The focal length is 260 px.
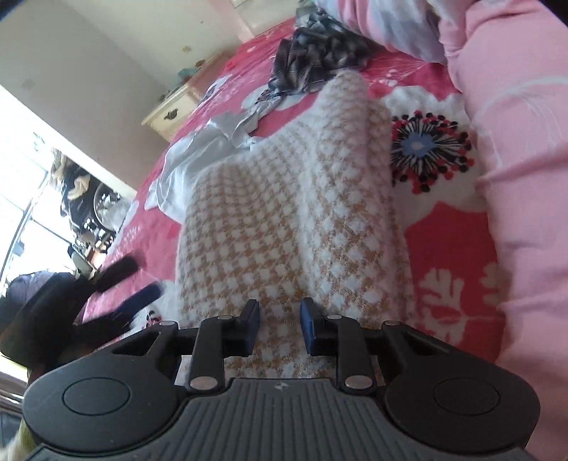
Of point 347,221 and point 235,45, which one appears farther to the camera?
point 235,45

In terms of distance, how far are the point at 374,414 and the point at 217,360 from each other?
4.3 cm

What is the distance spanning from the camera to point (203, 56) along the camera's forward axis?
1.27 m

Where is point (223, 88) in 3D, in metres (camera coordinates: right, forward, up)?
(-0.199, 0.774, 0.521)

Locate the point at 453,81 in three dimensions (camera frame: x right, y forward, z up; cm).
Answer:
(21.4, 23.3, 20.1)

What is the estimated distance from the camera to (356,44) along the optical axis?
37.4cm

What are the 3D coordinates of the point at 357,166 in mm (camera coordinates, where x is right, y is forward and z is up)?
(41, 136, 41)

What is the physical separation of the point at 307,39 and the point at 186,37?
1.26 meters

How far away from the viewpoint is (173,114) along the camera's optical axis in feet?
4.07

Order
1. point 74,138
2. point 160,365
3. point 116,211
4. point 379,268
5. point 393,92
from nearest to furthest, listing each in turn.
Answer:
1. point 160,365
2. point 379,268
3. point 393,92
4. point 74,138
5. point 116,211

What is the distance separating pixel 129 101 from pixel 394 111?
1.76m

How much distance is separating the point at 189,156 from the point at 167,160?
0.10 meters

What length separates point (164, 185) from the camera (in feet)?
1.66

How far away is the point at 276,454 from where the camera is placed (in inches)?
1.43

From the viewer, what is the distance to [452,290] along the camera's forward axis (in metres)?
0.16

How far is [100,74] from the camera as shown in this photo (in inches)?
45.69

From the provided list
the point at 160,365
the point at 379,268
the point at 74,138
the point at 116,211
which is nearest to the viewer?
the point at 160,365

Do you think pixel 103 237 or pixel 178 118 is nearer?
pixel 178 118

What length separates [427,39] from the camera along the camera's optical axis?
20.1 centimetres

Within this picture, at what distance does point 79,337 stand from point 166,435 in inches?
8.94

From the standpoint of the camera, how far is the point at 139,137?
146.0 cm

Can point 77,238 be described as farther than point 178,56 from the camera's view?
Yes

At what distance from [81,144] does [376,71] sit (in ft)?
5.28
